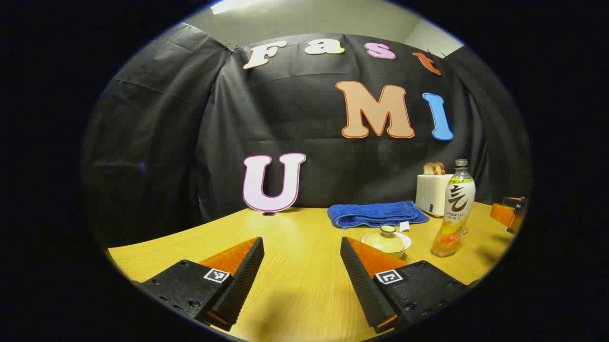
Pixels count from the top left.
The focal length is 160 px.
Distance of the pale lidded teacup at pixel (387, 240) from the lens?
~8.1 inches
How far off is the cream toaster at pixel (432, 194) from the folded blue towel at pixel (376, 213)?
~10.4 inches
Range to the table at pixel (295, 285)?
~6.9 inches
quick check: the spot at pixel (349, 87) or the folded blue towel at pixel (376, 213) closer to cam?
the folded blue towel at pixel (376, 213)
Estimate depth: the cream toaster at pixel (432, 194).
~17.2 inches
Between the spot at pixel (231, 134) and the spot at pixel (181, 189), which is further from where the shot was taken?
the spot at pixel (231, 134)
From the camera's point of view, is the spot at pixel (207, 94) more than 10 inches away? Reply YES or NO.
YES
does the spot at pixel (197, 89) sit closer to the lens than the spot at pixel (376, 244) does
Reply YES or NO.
NO
